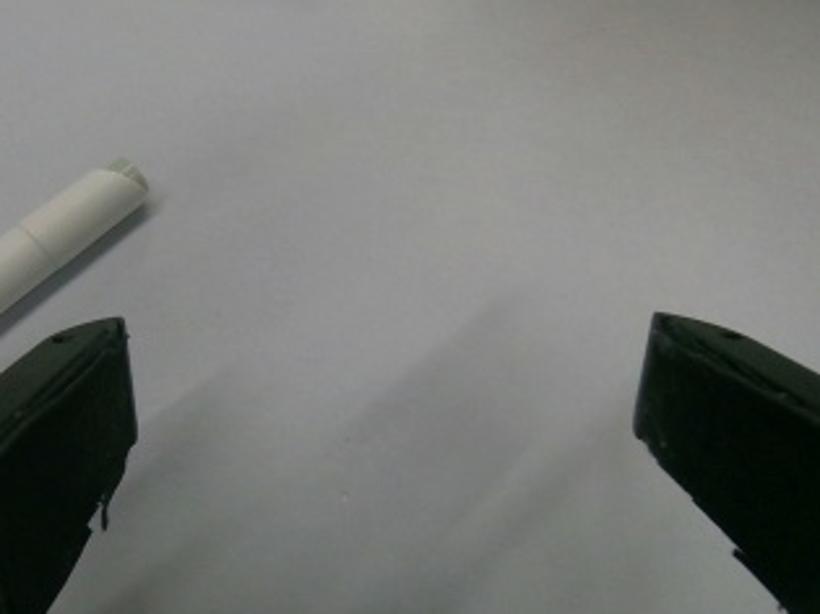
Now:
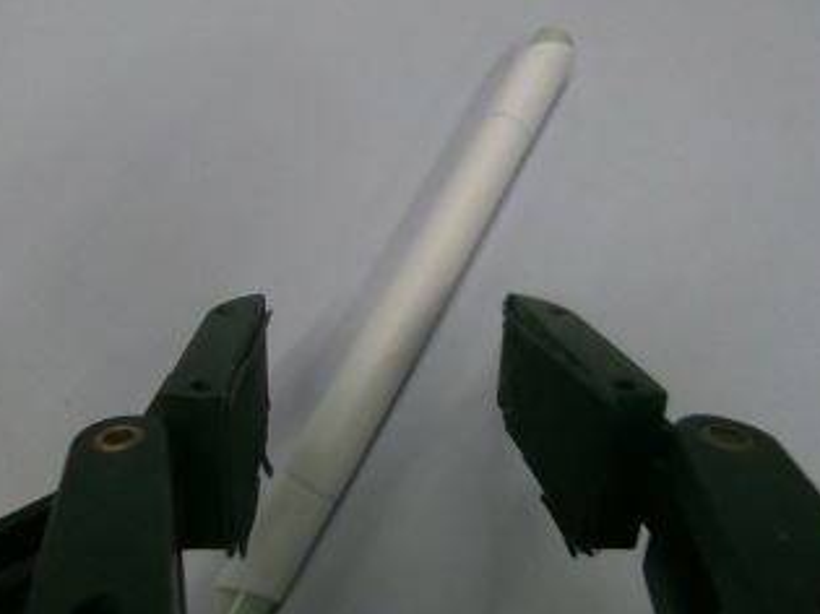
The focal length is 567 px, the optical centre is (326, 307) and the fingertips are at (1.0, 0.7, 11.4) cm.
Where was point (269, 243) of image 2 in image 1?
out of view
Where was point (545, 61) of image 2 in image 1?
[98, 187]
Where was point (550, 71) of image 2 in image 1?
[100, 199]
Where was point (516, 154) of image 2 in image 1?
[29, 273]
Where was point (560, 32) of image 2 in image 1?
[132, 167]
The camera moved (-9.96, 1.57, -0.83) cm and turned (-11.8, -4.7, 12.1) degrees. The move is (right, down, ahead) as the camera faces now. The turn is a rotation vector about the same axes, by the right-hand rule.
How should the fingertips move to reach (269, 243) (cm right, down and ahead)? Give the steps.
In image 1: out of view, so can't triangulate
Depth by eye ~ 13.6 cm
Right of the camera = (x - centre x) * depth / focal length = (269 - 326) * 13.6 / 567 = -1.4 cm
Down from the camera = (y - centre y) * depth / focal length = (243 - 307) * 13.6 / 567 = -1.5 cm
Offset = (right, down, depth) - fingertips = (-1.4, -1.5, 13.6) - (1.0, 0.7, 11.4) = (-2.4, -2.2, 2.2) cm
If I closed now, would that point be between the fingertips? no
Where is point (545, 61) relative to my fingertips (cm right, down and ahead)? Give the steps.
In image 1: (98, 187)
Lens distortion: small
With the camera's turn undone = (98, 187) rotated by (11.8, 4.7, -12.1) degrees = (106, 113)
Shift in x = 106 - 545 = -439 px
Pixels from centre = 106 - 326 = -220 px
Depth = (focal length * move right - pixels from centre * move ahead) / shift = (567 * (-9.96) - (-220) * (-0.83)) / (-439) = (-5647.32 - 182.6) / (-439) = -5829.92 / (-439) = 13.3 cm
Right of the camera = (x - centre x) * depth / focal length = (545 - 326) * 13.3 / 567 = 5.1 cm
Down from the camera = (y - centre y) * depth / focal length = (61 - 307) * 13.3 / 567 = -5.8 cm
Offset = (right, down, depth) - fingertips = (5.1, -5.8, 13.3) - (1.0, 0.7, 11.4) = (4.1, -6.5, 1.9) cm
If I closed now, would that point be between the fingertips? no
